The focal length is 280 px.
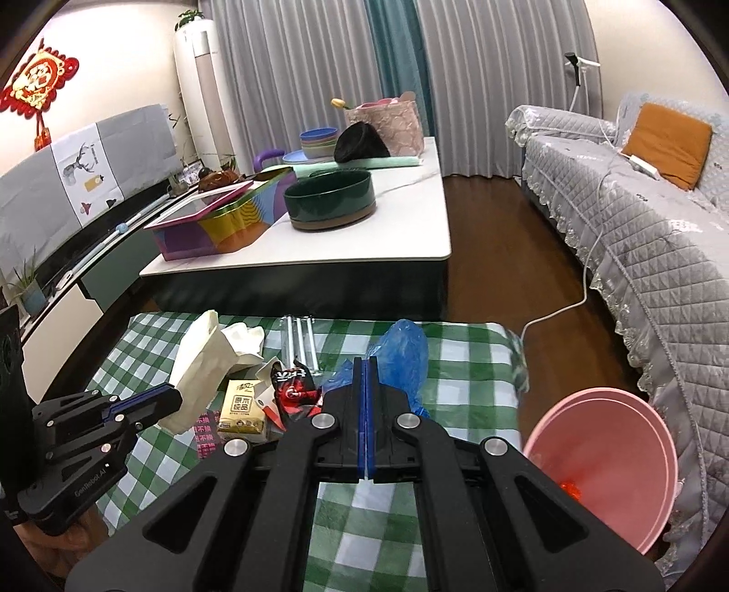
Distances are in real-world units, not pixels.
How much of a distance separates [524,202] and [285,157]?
4.553 ft

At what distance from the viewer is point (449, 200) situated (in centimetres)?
158.1

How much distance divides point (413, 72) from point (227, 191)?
175.8cm

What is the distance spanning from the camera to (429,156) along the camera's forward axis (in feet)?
2.498

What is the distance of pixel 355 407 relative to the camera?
0.286 feet

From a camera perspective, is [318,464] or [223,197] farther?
[223,197]

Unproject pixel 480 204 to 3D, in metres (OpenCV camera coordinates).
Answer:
(0.682, -0.557, 1.480)

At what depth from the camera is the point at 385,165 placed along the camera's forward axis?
2.207 feet

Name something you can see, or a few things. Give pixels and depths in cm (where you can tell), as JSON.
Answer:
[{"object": "green bowl", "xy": [331, 201], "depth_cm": 37.3}, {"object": "white low table", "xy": [365, 228], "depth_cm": 38.6}, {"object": "colourful tin", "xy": [219, 219], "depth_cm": 37.1}, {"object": "pink bin", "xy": [606, 460]}, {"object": "beige packet", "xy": [242, 405], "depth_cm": 26.6}, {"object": "blue plastic bag", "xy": [403, 360]}]

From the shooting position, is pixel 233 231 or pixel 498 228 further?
pixel 498 228

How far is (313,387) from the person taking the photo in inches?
11.06

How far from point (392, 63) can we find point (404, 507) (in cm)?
220.1

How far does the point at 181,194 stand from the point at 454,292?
1667 millimetres

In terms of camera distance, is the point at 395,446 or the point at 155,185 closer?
the point at 395,446

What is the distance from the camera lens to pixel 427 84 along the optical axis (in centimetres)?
150.8

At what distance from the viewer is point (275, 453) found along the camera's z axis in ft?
0.213

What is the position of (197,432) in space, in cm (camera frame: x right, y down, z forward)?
(-18.5, 14.9, 24.5)

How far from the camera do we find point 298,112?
5.911 feet
